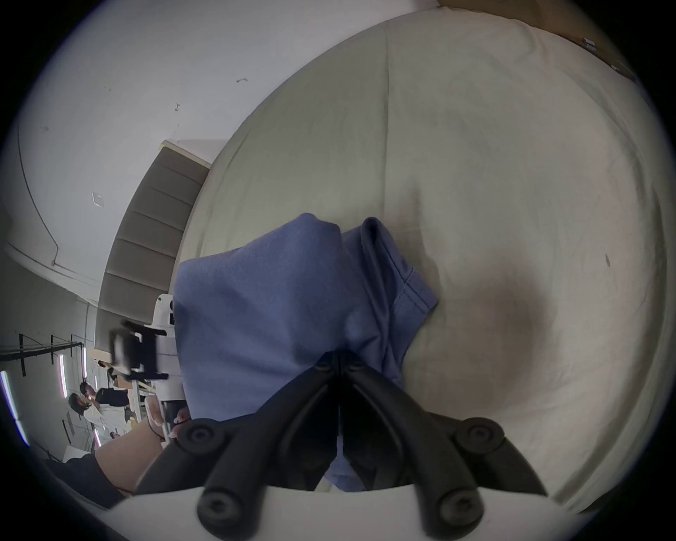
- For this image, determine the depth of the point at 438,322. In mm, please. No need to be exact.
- 86 mm
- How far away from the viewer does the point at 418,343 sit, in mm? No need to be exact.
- 89 mm
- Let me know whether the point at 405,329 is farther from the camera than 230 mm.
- No
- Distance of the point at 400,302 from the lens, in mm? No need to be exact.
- 98 mm
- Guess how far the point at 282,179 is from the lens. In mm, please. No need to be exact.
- 215 mm
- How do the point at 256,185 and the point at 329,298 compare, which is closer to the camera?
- The point at 329,298
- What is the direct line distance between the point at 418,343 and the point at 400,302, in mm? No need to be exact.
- 23 mm
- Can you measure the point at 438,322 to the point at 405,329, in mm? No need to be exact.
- 17 mm
